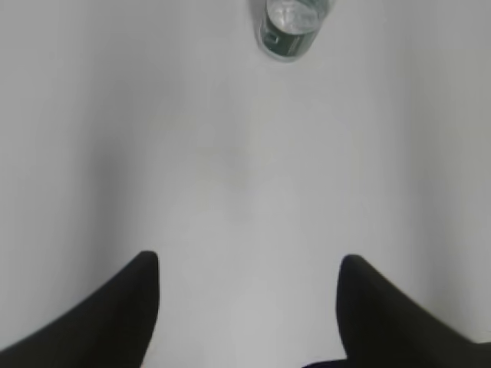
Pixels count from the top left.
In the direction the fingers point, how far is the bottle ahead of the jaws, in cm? 28.1 cm
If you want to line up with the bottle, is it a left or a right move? right
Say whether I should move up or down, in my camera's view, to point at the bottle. up
